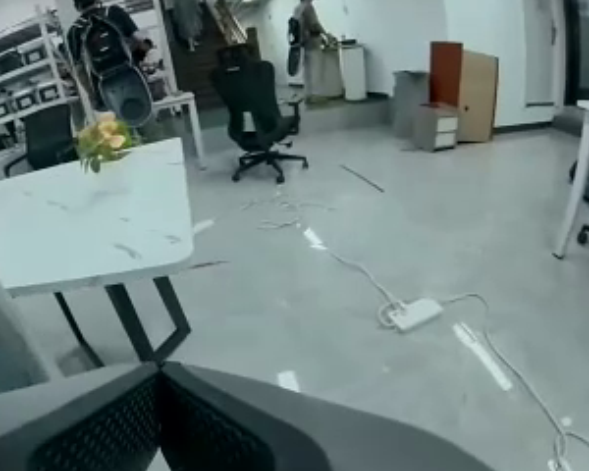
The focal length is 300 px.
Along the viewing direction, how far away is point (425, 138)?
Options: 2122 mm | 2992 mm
2992 mm
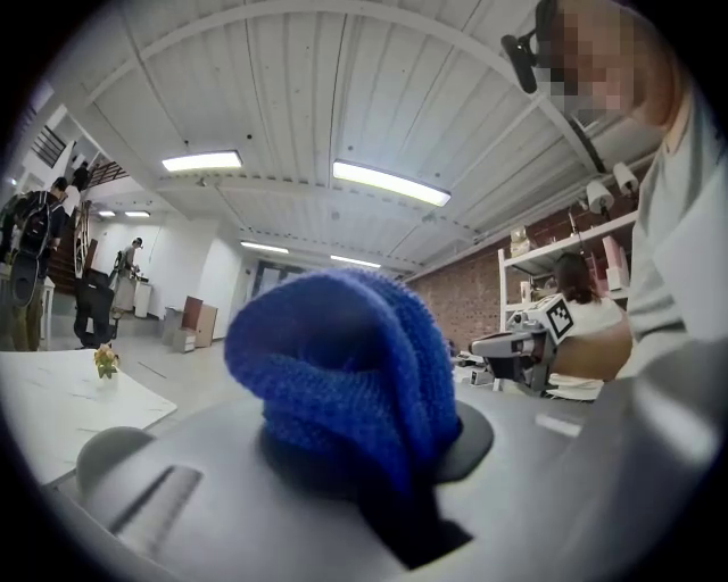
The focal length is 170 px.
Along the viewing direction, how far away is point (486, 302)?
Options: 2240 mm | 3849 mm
2240 mm
